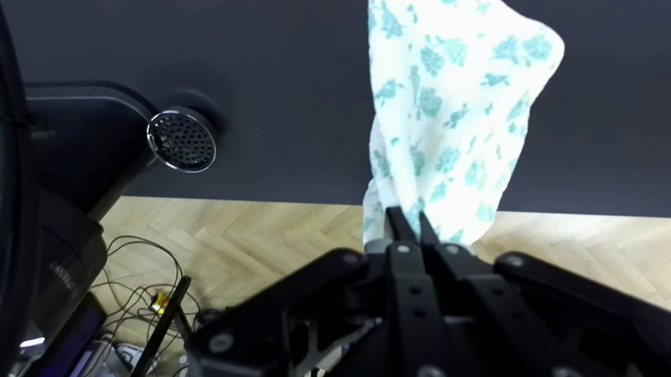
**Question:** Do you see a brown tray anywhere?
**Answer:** Nope.

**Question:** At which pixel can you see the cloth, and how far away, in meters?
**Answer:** x=451, y=120, 0.166 metres

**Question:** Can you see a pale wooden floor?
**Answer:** Yep.

